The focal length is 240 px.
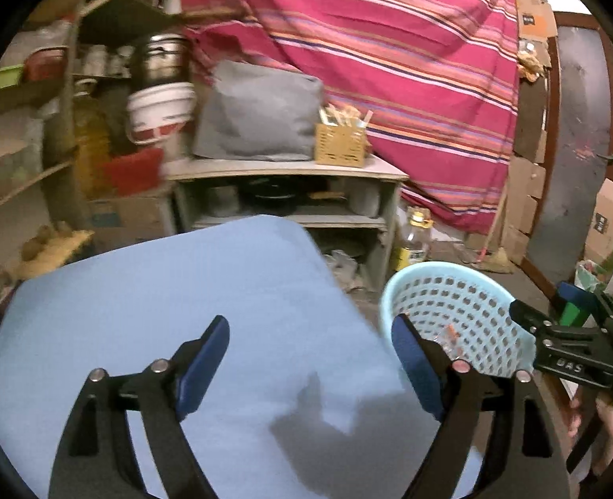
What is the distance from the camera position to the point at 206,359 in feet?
0.263

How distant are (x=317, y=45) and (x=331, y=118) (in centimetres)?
41.0

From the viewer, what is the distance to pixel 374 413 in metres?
0.181

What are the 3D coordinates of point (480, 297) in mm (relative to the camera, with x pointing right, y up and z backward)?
(300, -83, -337)

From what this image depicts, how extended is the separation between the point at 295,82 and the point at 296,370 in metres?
0.777

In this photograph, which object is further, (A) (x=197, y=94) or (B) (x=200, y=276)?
(A) (x=197, y=94)

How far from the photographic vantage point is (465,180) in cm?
109.9

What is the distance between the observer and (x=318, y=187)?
0.910 metres

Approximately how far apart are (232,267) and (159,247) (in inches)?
7.00

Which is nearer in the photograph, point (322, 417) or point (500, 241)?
point (322, 417)

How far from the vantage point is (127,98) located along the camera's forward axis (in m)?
0.649

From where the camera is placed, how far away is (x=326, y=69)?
81.1cm

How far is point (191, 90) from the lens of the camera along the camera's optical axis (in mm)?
759

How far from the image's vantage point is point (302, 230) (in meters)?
0.529

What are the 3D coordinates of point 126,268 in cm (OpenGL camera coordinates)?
(-32.7, -3.4, -35.4)

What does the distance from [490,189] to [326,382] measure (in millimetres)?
1544

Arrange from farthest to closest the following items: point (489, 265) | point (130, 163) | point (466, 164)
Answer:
1. point (489, 265)
2. point (466, 164)
3. point (130, 163)

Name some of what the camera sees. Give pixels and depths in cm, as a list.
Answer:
- wicker box (340,146): 69.8 cm
- grey cushion (260,112): 68.5 cm
- table (149,299): 30.0 cm
- basket (466,275): 34.9 cm
